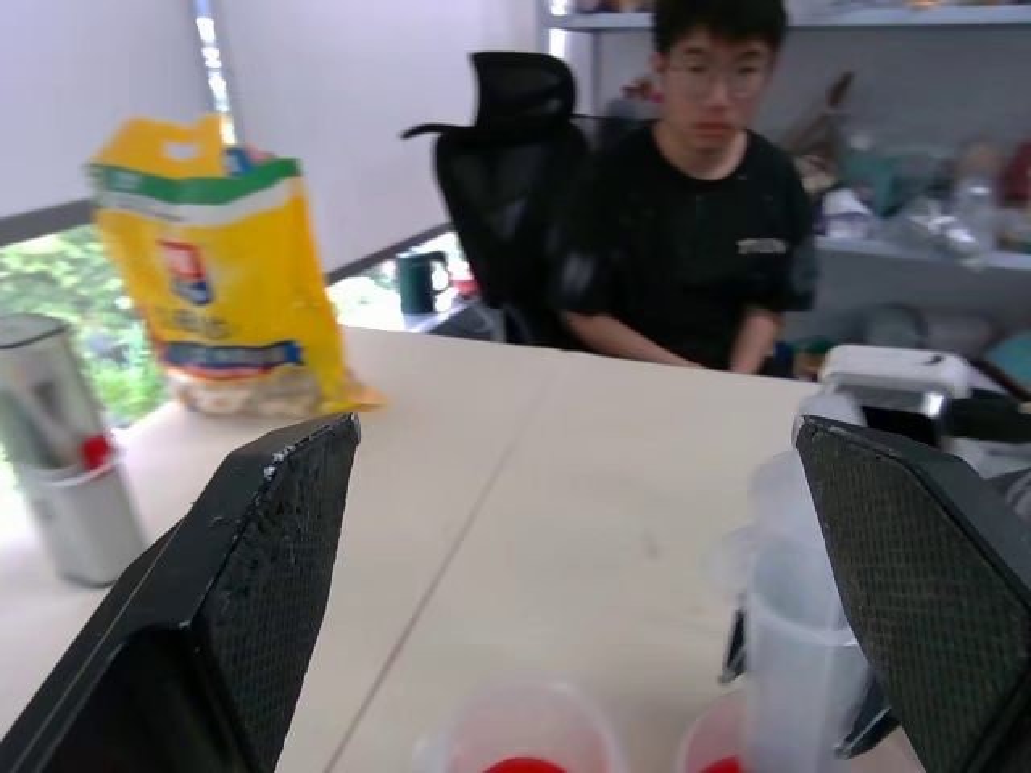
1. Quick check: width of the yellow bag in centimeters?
18.6cm
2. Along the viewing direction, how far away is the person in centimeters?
102.1cm
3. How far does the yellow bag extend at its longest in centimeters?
27.3cm
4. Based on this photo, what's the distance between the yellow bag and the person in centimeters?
74.6cm
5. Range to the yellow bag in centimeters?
54.9cm
